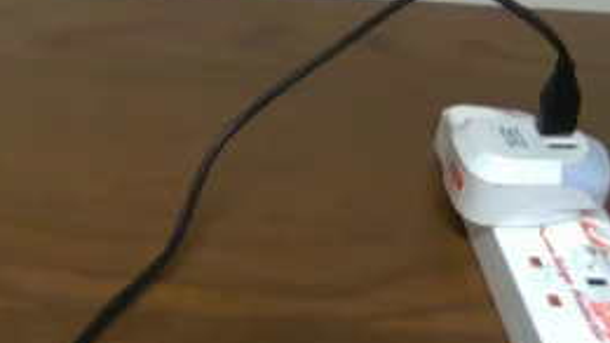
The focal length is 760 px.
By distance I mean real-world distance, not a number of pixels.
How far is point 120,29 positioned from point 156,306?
0.862ft

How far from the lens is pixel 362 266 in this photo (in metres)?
0.359

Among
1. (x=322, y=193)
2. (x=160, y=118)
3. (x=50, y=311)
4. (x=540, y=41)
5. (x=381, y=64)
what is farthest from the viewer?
(x=540, y=41)

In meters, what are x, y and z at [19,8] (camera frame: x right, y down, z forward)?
(-0.210, -0.119, 0.535)

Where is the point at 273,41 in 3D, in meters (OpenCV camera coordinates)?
(-0.023, -0.092, 0.534)

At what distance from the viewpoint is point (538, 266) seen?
1.095 ft

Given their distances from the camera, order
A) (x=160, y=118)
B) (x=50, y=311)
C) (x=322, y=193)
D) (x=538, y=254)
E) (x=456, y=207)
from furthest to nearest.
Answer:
1. (x=160, y=118)
2. (x=322, y=193)
3. (x=456, y=207)
4. (x=538, y=254)
5. (x=50, y=311)

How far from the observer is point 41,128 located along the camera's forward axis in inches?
16.42

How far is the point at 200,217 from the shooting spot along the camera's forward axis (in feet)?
1.223

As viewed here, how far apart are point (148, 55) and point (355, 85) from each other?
0.454 feet

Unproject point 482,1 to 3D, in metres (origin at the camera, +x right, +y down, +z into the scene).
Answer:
(0.143, -0.139, 0.625)

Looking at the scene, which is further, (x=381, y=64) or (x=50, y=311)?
(x=381, y=64)

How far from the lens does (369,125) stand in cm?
45.8

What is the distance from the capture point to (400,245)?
14.72 inches

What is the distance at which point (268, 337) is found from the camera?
318 mm

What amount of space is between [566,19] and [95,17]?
0.370m

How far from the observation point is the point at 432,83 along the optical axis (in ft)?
1.663

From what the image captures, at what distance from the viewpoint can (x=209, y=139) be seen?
0.428 m

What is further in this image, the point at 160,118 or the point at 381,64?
the point at 381,64

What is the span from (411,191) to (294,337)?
123 millimetres

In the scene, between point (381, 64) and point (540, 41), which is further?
point (540, 41)

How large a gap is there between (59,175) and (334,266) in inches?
5.84

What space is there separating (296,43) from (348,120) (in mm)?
101
